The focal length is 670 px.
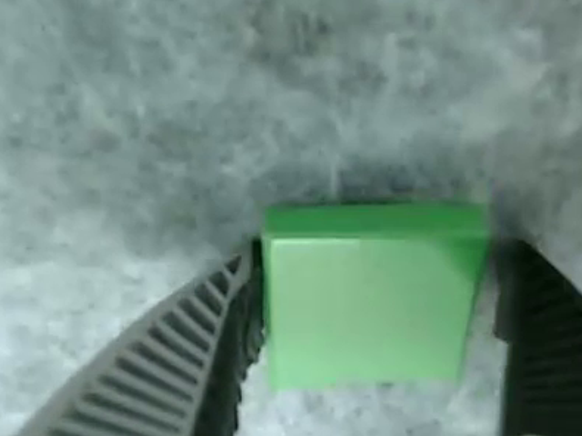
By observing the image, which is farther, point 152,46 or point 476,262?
point 476,262

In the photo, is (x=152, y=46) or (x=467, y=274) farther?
(x=467, y=274)

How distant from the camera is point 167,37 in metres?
0.095

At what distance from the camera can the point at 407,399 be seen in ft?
0.500

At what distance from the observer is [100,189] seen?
0.112 m

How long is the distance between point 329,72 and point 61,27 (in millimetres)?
39

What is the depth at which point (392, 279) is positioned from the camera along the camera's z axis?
11.9 centimetres

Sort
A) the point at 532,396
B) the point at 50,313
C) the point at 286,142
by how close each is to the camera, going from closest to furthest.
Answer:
the point at 532,396 < the point at 286,142 < the point at 50,313

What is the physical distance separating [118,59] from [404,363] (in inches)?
3.11

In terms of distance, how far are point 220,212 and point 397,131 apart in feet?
0.111

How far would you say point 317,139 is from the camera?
10.9 centimetres

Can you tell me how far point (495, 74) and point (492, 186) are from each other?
0.023m

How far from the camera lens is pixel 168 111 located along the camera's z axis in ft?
0.339

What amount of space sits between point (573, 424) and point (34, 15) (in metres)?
0.088

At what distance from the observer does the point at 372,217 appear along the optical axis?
0.115m

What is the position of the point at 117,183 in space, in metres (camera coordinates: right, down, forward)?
(-0.029, -0.006, 0.112)

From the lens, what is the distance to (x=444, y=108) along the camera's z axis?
107 mm

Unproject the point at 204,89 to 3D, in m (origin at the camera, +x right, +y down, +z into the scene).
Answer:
(-0.013, -0.020, 0.101)

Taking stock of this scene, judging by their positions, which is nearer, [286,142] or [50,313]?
[286,142]

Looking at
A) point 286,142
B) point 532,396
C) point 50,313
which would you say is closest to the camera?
point 532,396

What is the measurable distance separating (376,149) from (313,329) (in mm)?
36

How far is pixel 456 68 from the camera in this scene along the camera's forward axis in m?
0.102

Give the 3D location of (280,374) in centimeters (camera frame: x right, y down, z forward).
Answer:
(-0.2, 3.0, 13.1)
